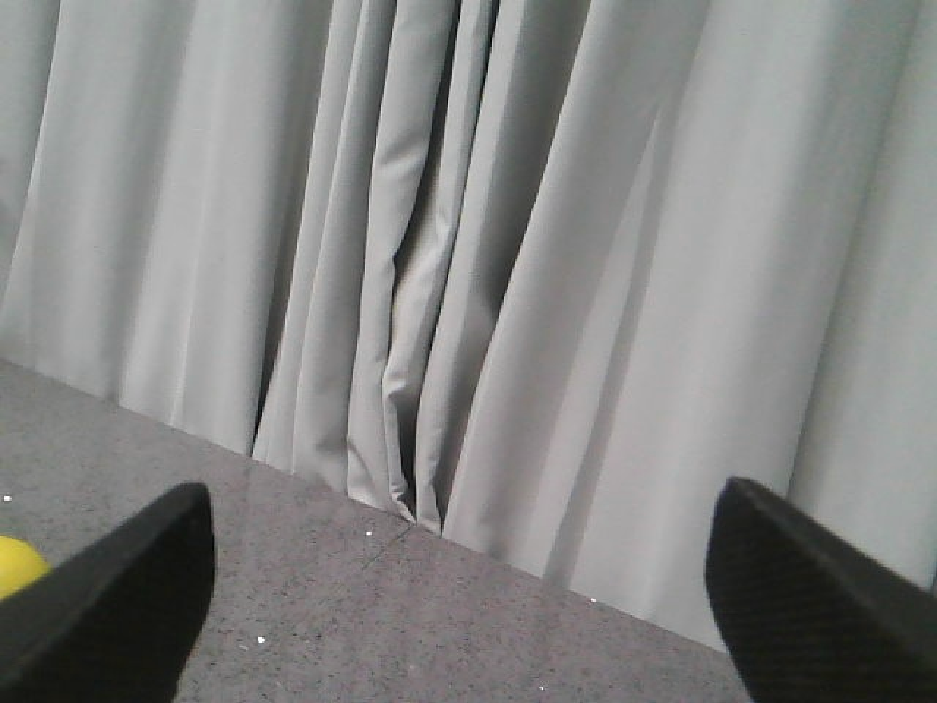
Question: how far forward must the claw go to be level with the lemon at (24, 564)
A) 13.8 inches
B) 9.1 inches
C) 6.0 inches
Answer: B)

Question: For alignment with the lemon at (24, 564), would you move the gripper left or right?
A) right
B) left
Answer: B)

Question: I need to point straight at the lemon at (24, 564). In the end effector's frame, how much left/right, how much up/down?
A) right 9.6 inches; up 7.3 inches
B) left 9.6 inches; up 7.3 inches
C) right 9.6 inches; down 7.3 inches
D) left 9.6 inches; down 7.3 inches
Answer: D)

